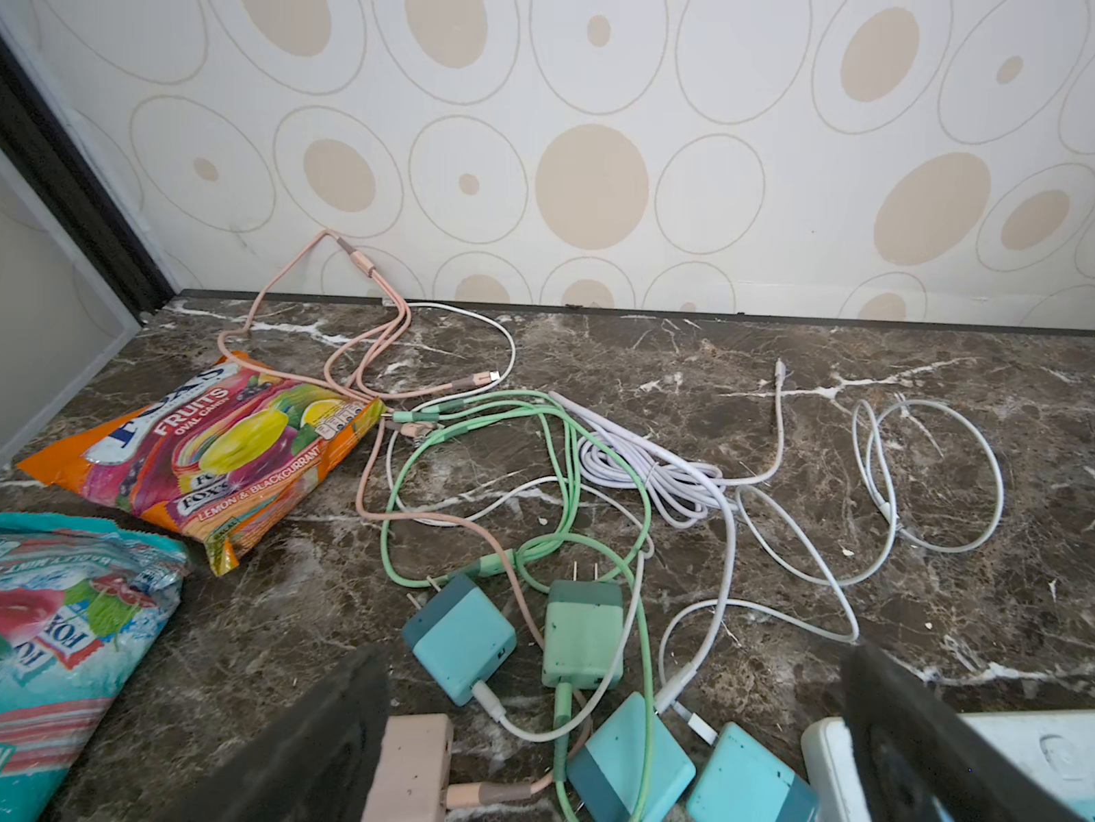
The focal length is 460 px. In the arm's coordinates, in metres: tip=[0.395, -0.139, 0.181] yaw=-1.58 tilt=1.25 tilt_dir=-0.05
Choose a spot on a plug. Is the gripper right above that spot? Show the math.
Plug: pixel (582, 641)
Going straight down, the gripper lands at: (575, 795)
Offset right in the picture ≈ 0.001 m
Offset up in the picture ≈ 0.058 m
Picture right, in the arm's axes = (cos(yaw), sin(yaw)) = (cos(-1.58), sin(-1.58)) = (-0.009, -1.000)
Picture up, in the arm's axes = (-sin(yaw), cos(yaw)) = (1.000, -0.009)
Move = offset right · picture right + offset up · picture up = 0.001 · (-0.009, -1.000) + 0.058 · (1.000, -0.009) = (0.058, -0.002) m
New position = tip + move = (0.395, -0.139) + (0.058, -0.002) = (0.453, -0.141) m
Length of the move = √(0.058² + (-0.002)²) = 0.058 m
Lined up (within 0.02 m)? 0.058 ≥ 0.02, so no
